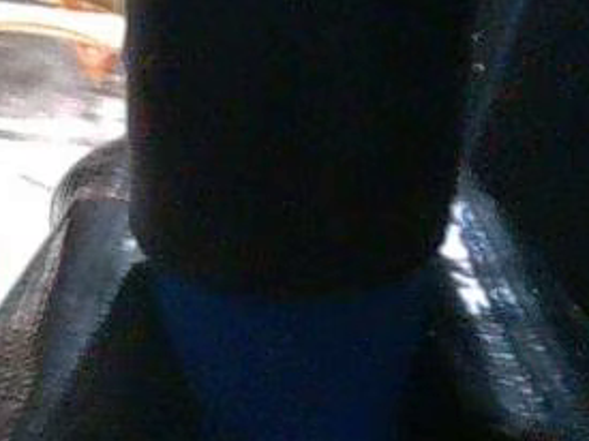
Query: Determine whether point 127,251 is located at a distance greater than 0.1 metres from the camera. True or false?
Result: False
Query: distance point 232,407 and point 180,309
Report lengths in m. Number only.
Result: 0.008
Query: From the camera, how far is point 240,431 (m)? Number only.
Result: 0.065
Query: Let me check the distance from point 127,251 to point 442,371. Report lengths in m. Number only.
Result: 0.024
Query: Range to point 118,257 (m)? Number only.
Result: 0.065
Query: Camera distance of point 97,249 (m)? Number only.
Result: 0.066
Query: Need depth of point 180,309 from the camera. Report lengths in m. Number only.
Result: 0.063
